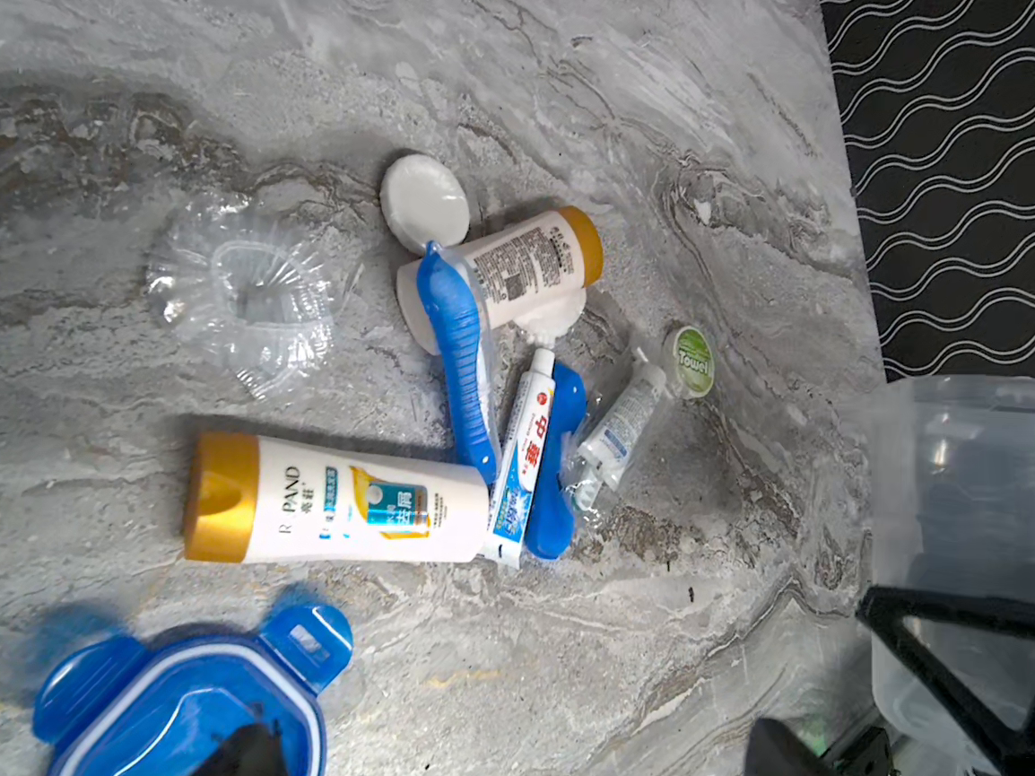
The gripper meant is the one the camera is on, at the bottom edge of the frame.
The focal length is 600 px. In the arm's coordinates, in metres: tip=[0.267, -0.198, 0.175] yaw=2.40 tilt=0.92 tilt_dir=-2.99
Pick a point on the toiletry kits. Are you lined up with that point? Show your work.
Toiletry kits: pixel (528, 457)
Where the gripper would land if lowered vertically: (236, 643)
Offset right in the image ≈ 0.131 m
Offset up in the image ≈ 0.073 m
Image right, in the arm's axes = (cos(yaw), sin(yaw)) = (cos(2.40), sin(2.40)) = (-0.737, 0.675)
Image up, in the arm's axes = (-sin(yaw), cos(yaw)) = (-0.675, -0.737)
Move = offset right × image right + offset up × image up = 0.131 × (-0.737, 0.675) + 0.073 × (-0.675, -0.737) = (-0.146, 0.035) m
New position = tip + move = (0.267, -0.198) + (-0.146, 0.035) = (0.121, -0.163) m
Length of the move = √((-0.146)² + 0.035²) = 0.150 m
Lined up (within 0.02 m)? 0.150 ≥ 0.02, so no
